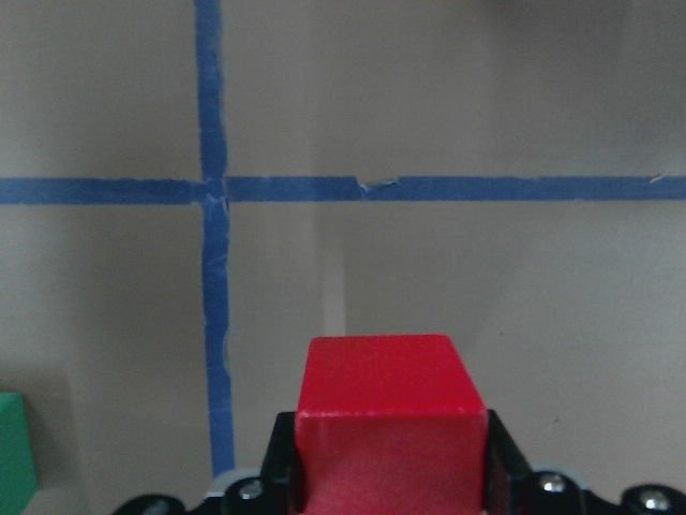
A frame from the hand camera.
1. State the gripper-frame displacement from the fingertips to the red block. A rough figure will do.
Relative to the gripper's fingertips, the red block is positioned 0 cm to the right, 2 cm up and 2 cm back.
